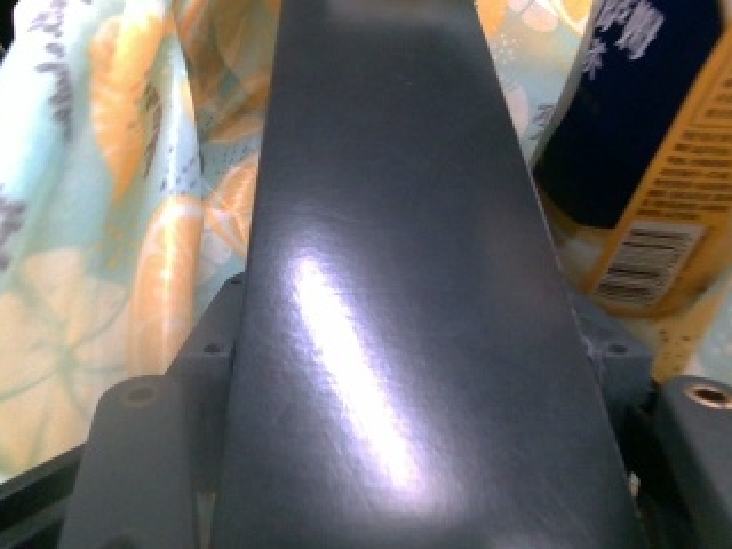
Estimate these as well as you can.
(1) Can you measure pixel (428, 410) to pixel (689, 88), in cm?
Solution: about 7.8 centimeters
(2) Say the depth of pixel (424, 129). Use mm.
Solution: about 92 millimeters
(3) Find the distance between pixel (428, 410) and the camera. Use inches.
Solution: about 2.5 inches
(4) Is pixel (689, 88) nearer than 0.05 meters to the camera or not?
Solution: no
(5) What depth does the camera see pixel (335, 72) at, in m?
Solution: about 0.099 meters
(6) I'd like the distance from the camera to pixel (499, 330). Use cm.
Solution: about 7.0 centimeters
